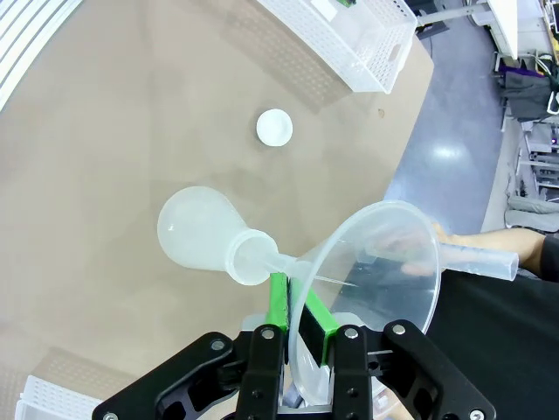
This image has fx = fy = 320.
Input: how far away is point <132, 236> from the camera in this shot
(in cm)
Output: 35.8
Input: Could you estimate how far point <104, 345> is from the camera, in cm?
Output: 34.9
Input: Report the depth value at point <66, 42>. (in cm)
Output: 27.3
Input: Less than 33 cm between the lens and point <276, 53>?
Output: no
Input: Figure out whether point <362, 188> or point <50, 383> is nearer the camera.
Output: point <50, 383>
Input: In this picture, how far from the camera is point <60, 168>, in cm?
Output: 29.9
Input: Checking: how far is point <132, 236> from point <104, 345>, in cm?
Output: 15.5
